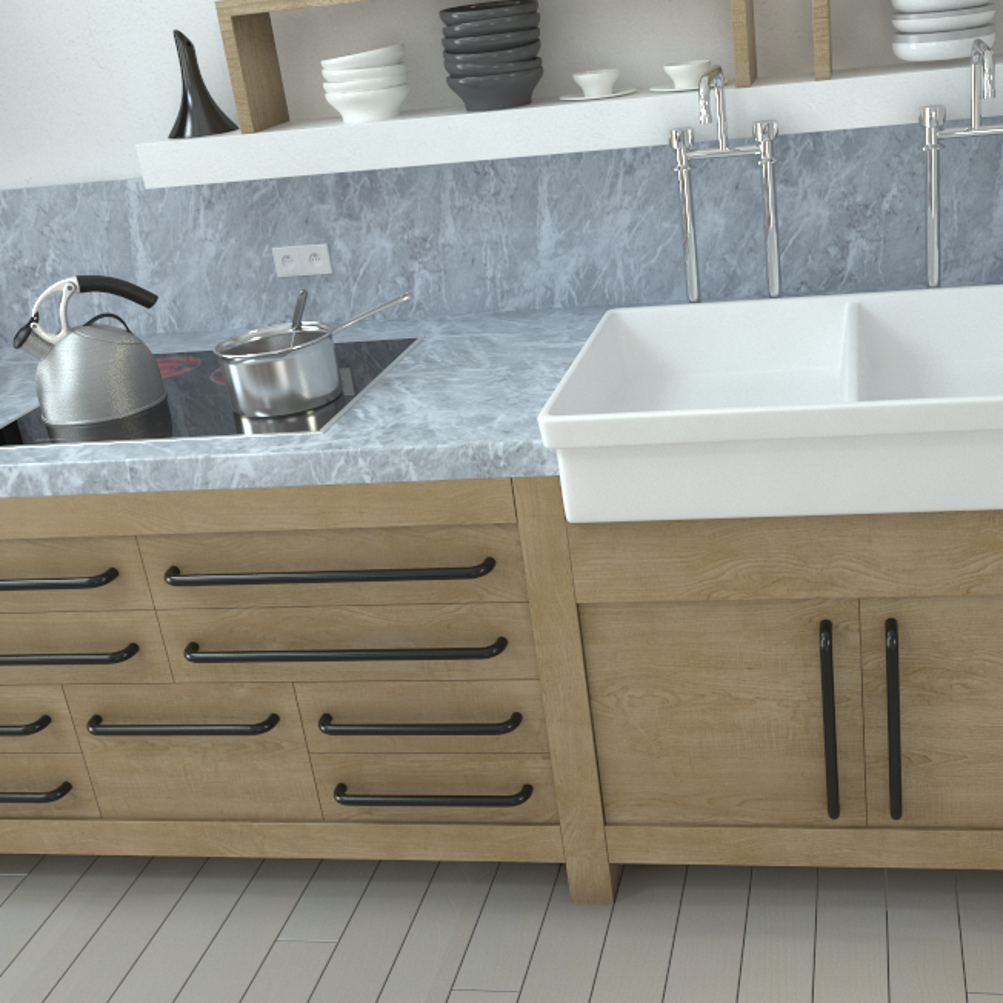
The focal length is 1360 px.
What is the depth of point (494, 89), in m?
2.838
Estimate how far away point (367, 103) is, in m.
2.897
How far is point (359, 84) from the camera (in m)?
2.887
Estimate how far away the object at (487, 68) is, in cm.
286.3
